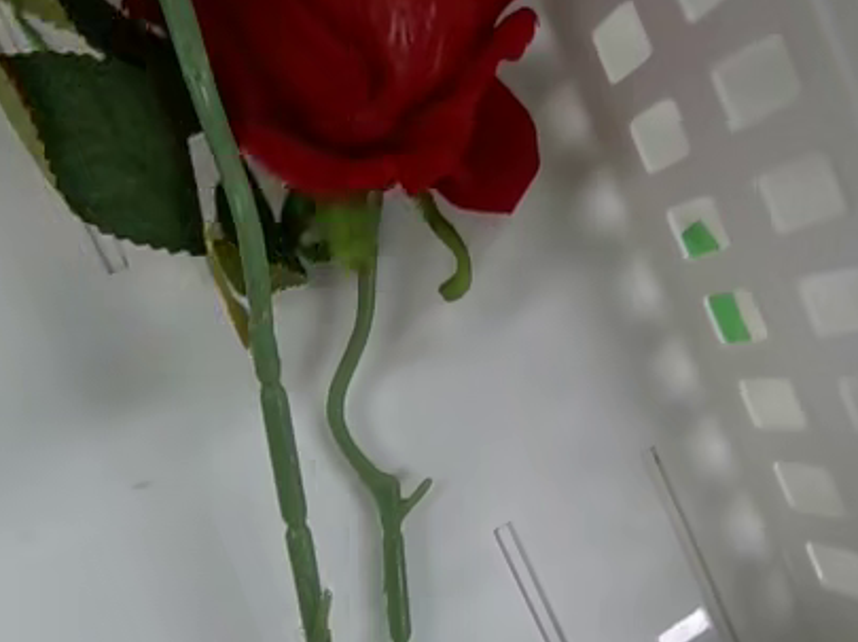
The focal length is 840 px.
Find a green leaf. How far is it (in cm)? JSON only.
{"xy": [111, 145], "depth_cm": 15.8}
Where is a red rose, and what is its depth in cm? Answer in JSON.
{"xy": [333, 22], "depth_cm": 15.1}
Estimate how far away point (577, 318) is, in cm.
22.8
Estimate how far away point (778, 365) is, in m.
0.207
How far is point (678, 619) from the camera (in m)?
0.238
